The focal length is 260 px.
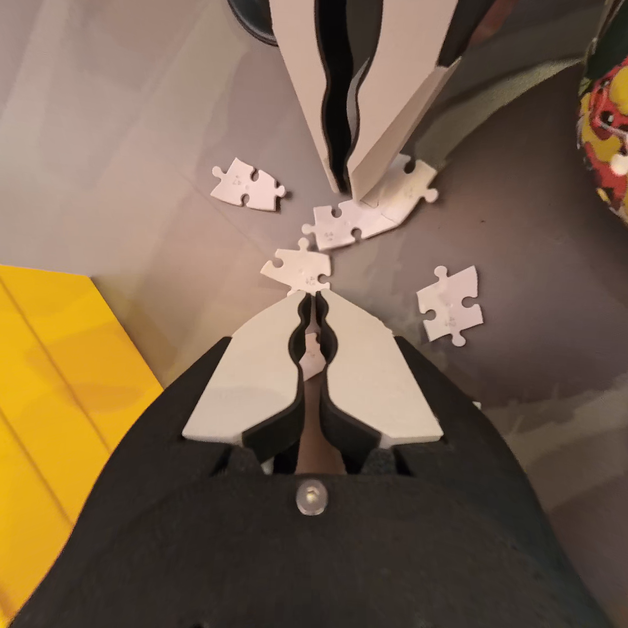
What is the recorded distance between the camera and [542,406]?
0.416 feet

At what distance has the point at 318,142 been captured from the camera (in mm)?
109

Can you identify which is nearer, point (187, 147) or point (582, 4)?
point (582, 4)

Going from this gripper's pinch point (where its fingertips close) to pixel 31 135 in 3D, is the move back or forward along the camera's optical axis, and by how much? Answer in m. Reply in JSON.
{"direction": "forward", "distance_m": 0.040}

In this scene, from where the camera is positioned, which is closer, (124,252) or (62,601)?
(62,601)

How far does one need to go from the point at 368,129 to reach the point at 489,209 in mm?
71

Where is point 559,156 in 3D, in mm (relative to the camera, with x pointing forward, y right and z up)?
(115, 107, 69)

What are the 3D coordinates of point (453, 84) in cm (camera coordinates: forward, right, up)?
(12.2, 6.4, 10.6)

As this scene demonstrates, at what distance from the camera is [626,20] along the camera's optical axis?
0.199 feet

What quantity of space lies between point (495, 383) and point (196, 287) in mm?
175

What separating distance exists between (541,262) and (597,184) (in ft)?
0.14

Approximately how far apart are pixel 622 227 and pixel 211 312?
206mm

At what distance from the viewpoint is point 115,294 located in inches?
7.09

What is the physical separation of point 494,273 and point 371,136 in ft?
0.28

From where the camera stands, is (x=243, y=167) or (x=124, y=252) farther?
(x=124, y=252)

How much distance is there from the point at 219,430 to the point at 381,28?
0.376 feet

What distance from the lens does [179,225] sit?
16.3 cm

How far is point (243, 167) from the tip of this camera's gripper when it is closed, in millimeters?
82

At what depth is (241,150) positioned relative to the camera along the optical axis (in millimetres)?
149

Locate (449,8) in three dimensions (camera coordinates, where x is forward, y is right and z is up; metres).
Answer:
(0.062, 0.032, 0.072)

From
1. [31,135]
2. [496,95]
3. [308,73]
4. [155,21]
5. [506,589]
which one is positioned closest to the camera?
[506,589]

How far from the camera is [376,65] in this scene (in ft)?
0.26

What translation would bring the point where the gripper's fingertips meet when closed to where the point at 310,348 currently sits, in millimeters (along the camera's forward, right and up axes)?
(8, -2, -30)

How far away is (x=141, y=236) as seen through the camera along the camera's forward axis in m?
0.17

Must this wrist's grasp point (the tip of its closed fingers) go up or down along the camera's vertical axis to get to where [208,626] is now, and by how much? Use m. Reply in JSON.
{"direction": "down", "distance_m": 0.053}

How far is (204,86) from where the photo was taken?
0.15 meters

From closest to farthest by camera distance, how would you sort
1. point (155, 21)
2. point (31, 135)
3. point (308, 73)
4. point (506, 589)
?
point (506, 589) < point (308, 73) < point (155, 21) < point (31, 135)
